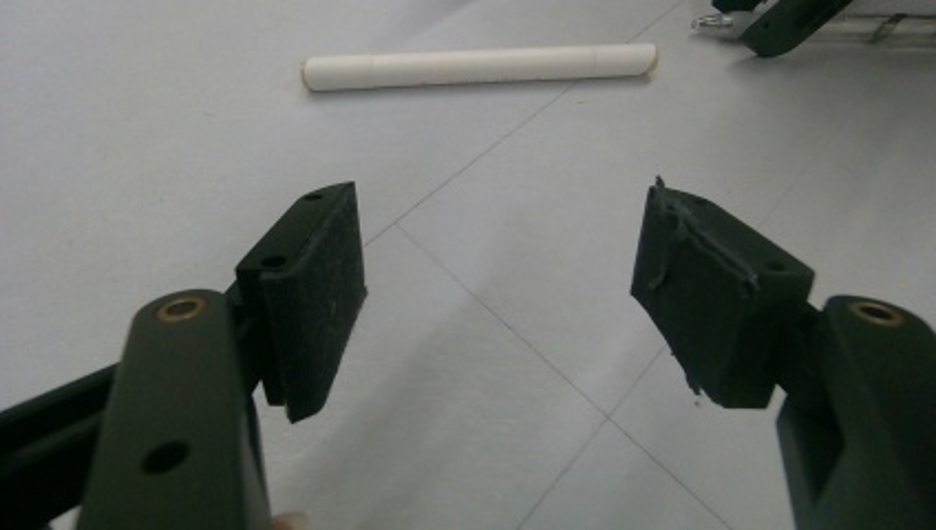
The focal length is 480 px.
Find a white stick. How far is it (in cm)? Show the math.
Position in the image: (480, 67)
Opposite edges: (301, 75), (656, 59)
Size in the image = √((656 - 301)² + (75 - 59)²) = 355 px
Physical size ≈ 14.4 cm
Depth = focal length · physical size / size in the image = 480 · 14.4 / 355 = 19.5 cm
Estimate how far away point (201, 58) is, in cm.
20.1
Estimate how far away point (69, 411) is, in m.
0.068
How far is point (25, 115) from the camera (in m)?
0.181
